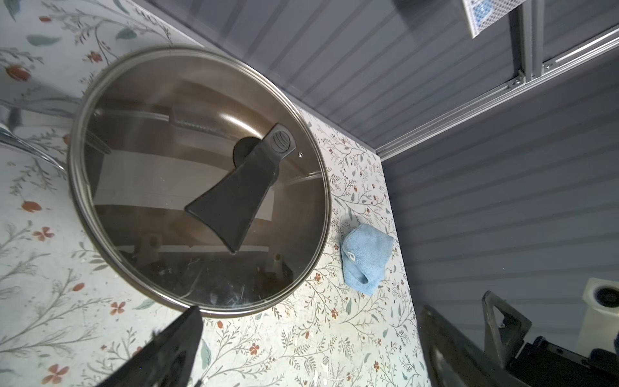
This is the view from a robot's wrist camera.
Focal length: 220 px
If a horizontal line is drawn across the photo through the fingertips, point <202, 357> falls below it.
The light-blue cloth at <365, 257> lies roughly 14.7 in from the fingertips.
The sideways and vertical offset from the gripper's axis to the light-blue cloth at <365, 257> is 4.5 in to the right and 8.8 in down.
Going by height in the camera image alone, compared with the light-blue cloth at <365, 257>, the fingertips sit lower.
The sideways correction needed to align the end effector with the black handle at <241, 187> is 2.1 in to the left.
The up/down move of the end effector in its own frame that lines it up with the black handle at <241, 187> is 0.6 in up.
